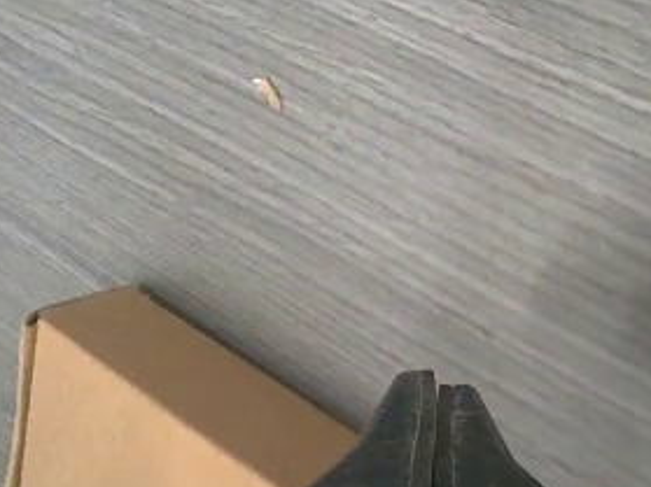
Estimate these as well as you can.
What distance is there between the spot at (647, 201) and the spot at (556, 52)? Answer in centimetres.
3.2
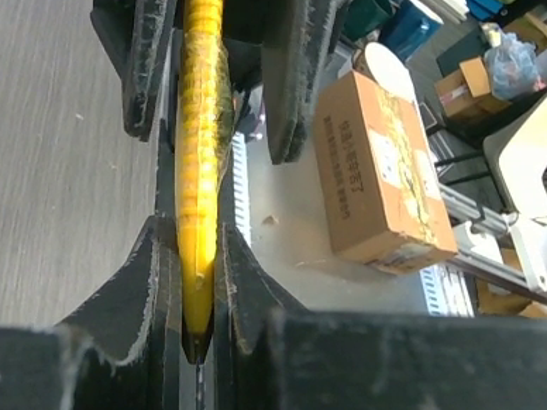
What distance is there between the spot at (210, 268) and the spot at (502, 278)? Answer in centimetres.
98.3
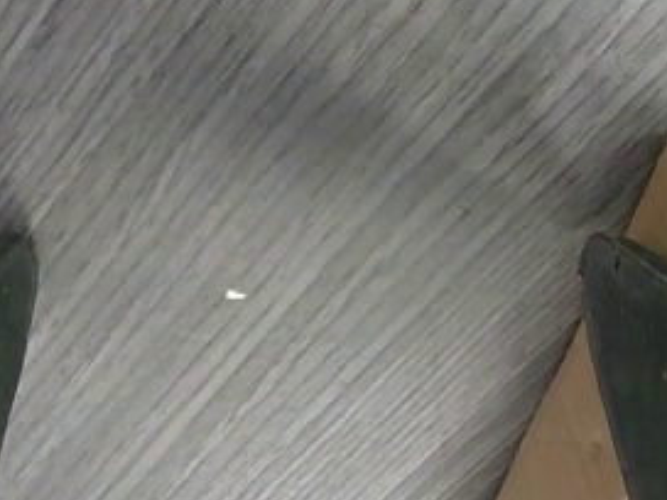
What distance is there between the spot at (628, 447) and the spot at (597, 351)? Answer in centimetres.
1.8
